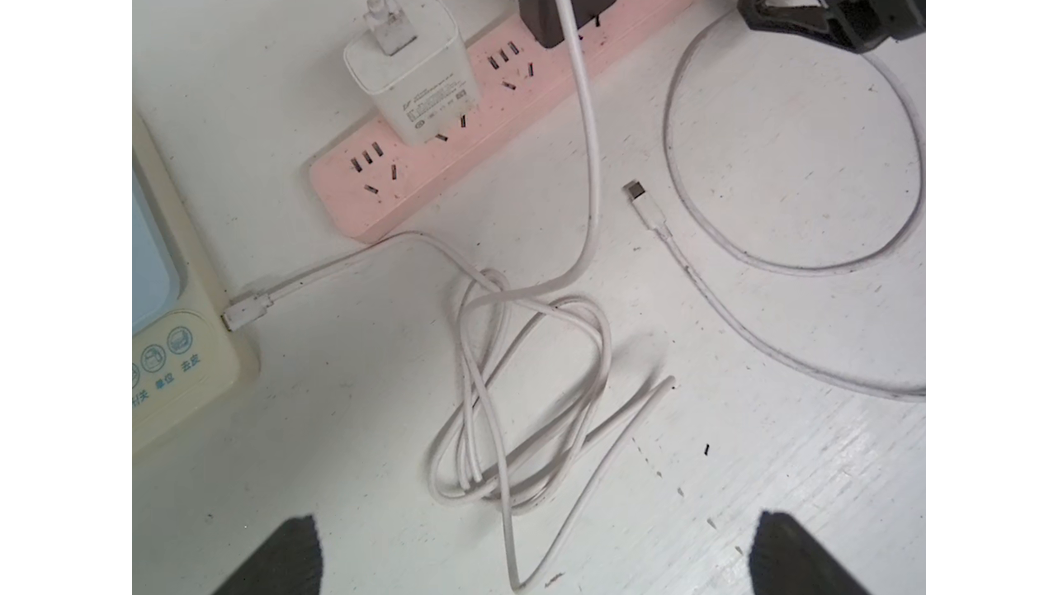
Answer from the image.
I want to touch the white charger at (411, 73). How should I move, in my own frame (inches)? left 2.0, up 1.6, forward 6.4
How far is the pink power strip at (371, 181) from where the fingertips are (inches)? 8.3
